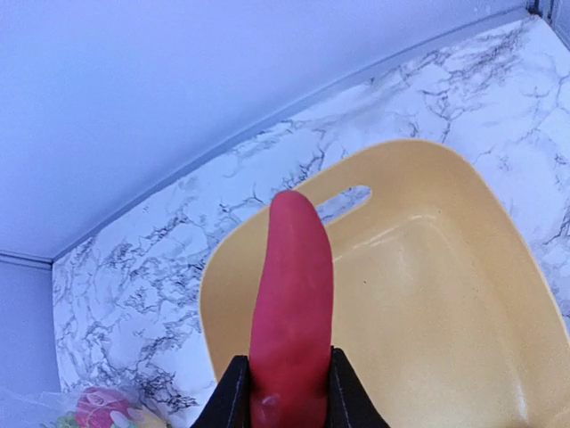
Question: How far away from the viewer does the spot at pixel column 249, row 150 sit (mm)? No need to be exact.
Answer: 382 mm

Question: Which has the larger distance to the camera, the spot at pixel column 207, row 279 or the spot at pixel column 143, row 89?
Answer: the spot at pixel column 143, row 89

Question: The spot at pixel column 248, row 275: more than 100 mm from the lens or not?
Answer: yes

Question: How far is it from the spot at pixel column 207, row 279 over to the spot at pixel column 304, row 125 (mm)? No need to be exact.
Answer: 214 mm

